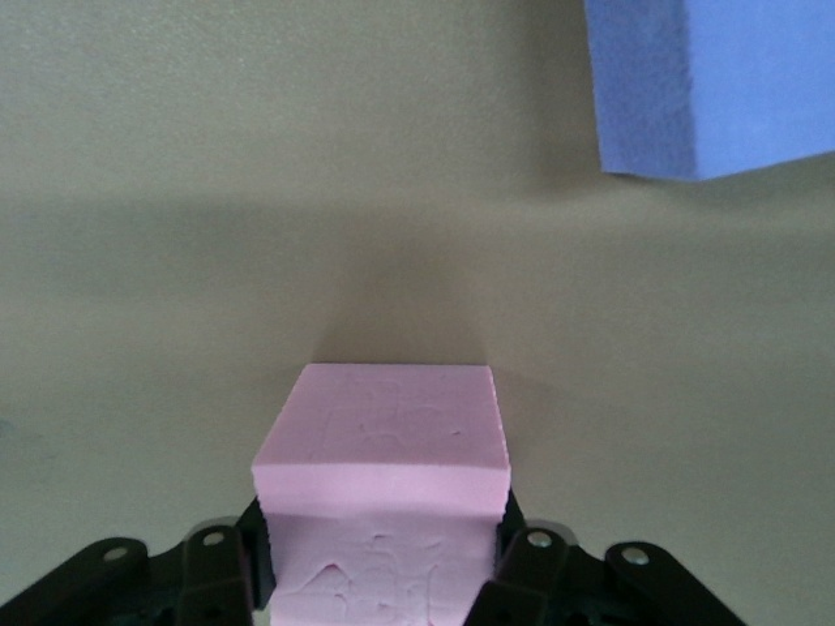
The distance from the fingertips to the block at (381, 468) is 6 centimetres.
